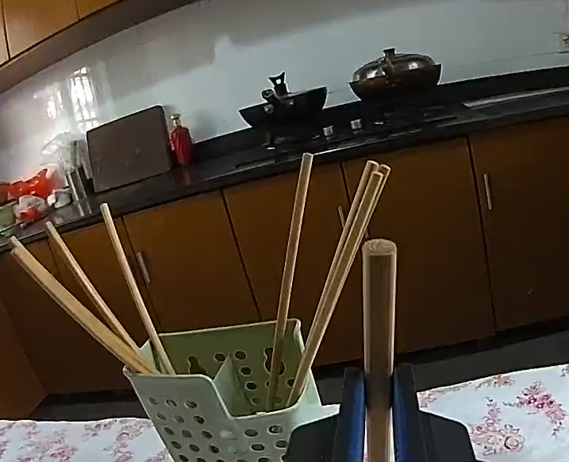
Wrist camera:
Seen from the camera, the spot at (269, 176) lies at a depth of 1.45 m.
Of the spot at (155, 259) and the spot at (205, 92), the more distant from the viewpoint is the spot at (205, 92).
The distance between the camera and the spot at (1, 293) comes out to 1.82 m.
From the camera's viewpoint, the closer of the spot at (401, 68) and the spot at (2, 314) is the spot at (401, 68).
